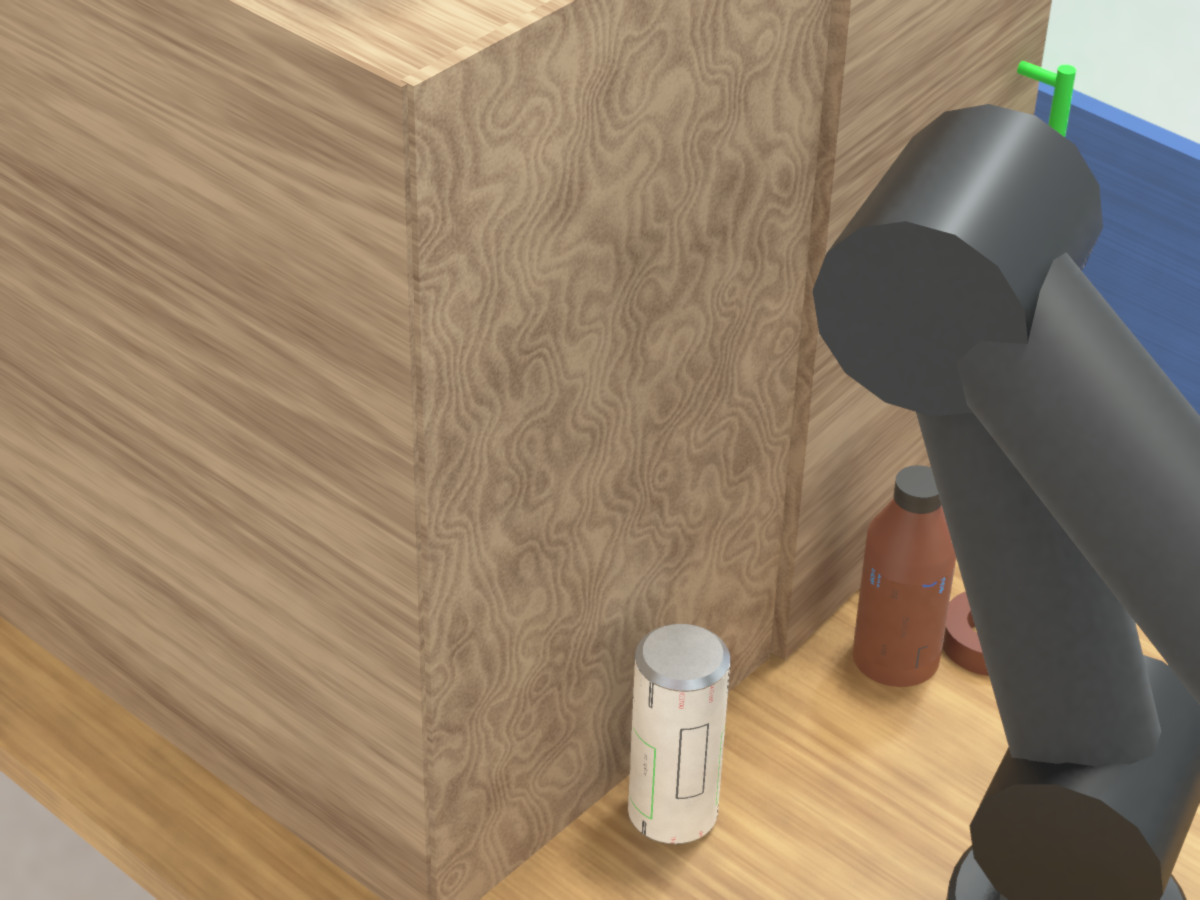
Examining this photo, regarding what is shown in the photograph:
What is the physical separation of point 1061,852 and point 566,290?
38.7 centimetres

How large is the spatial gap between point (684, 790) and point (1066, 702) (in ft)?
0.863

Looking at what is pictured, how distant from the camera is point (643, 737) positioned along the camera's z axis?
4.504 ft

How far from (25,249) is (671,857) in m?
0.503

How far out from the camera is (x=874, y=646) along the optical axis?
151.3cm

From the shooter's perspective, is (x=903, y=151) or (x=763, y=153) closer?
(x=903, y=151)

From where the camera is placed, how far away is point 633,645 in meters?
1.393

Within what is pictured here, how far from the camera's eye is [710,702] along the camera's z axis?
4.425ft

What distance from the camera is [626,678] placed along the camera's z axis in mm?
1404

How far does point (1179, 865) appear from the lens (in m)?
1.418

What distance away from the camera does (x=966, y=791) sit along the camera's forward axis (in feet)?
4.786

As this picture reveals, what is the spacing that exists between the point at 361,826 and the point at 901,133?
49.1 cm

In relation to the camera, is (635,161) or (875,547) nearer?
(635,161)

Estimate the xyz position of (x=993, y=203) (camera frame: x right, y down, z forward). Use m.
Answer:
(0.175, -0.110, 1.083)

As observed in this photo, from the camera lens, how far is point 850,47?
4.141 ft

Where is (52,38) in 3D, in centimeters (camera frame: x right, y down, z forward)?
(-26.7, -20.1, 118.5)

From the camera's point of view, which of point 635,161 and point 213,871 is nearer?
point 635,161

